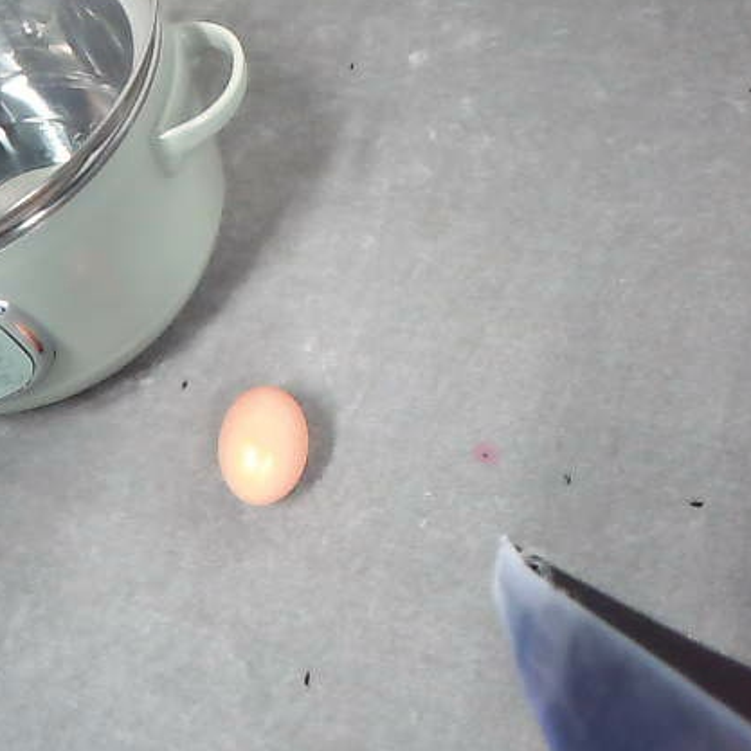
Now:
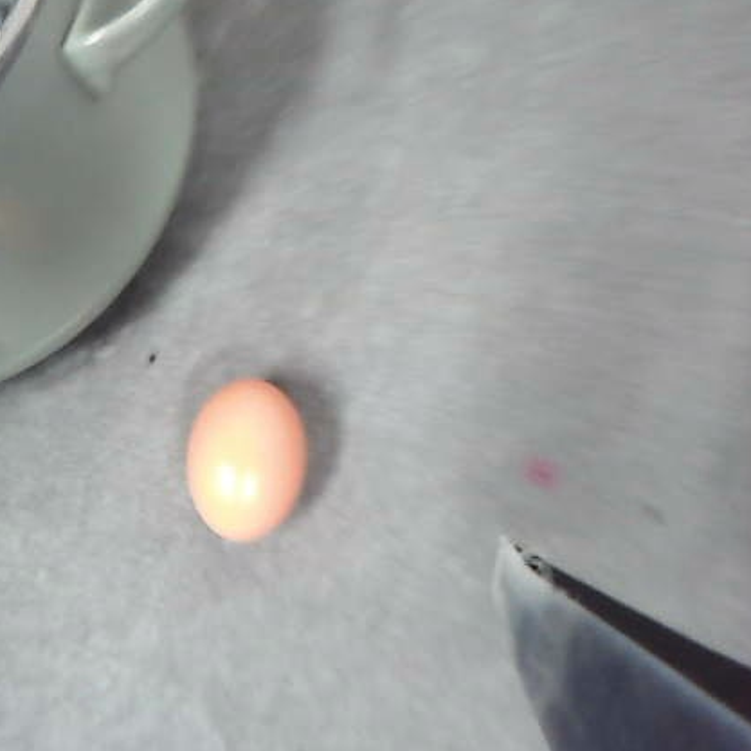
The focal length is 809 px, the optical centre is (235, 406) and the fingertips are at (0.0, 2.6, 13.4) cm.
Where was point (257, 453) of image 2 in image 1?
[273, 437]
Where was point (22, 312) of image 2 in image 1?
[97, 331]
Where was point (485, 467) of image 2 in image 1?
[442, 452]
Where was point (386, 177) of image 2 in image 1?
[364, 254]
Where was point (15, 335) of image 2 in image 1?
[90, 350]
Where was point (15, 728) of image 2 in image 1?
[70, 671]
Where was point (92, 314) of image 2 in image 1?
[144, 343]
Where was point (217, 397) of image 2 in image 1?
[241, 399]
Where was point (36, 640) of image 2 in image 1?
[89, 600]
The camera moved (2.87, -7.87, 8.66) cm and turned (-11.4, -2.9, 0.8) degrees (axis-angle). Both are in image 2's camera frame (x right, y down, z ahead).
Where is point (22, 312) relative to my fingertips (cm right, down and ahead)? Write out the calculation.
Match in image 1: (97, 331)
Lens distortion: small
Corrected for the turn = (97, 331) rotated by (11.4, 2.9, -0.8) degrees = (132, 166)
Disparity in y = 166 - 312 = -146 px
Pixels from centre = 166 - 406 = -240 px
Depth = (focal length * move down - pixels from centre * move ahead) / disparity = (809 * (-7.87) - (-240) * 8.66) / (-146) = (-6366.83 - (-2078.4)) / (-146) = -4288.43 / (-146) = 29.4 cm
Right of the camera = (x - centre x) * depth / focal length = (22 - 235) * 29.4 / 809 = -7.7 cm
Down from the camera = (y - centre y) * depth / focal length = (312 - 406) * 29.4 / 809 = -3.4 cm
Offset = (right, down, depth) - fingertips = (-7.7, -3.4, 29.4) - (0.0, 2.6, 13.4) = (-7.7, -6.0, 16.0) cm
Between the fingers? no
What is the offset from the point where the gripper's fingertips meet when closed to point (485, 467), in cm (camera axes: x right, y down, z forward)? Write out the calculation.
Match in image 1: (442, 452)
Lens distortion: small
Corrected for the turn = (442, 452) rotated by (11.4, 2.9, -0.8) degrees = (488, 286)
Disparity in y = 286 - 467 = -181 px
Pixels from centre = 286 - 406 = -120 px
Depth = (focal length * move down - pixels from centre * move ahead) / disparity = (809 * (-7.87) - (-120) * 8.66) / (-181) = (-6366.83 - (-1039.2)) / (-181) = -5327.63 / (-181) = 29.4 cm
Right of the camera = (x - centre x) * depth / focal length = (485 - 235) * 29.4 / 809 = 9.1 cm
Down from the camera = (y - centre y) * depth / focal length = (467 - 406) * 29.4 / 809 = 2.2 cm
Offset = (right, down, depth) - fingertips = (9.1, 2.2, 29.4) - (0.0, 2.6, 13.4) = (9.1, -0.4, 16.0) cm
Between the fingers? no
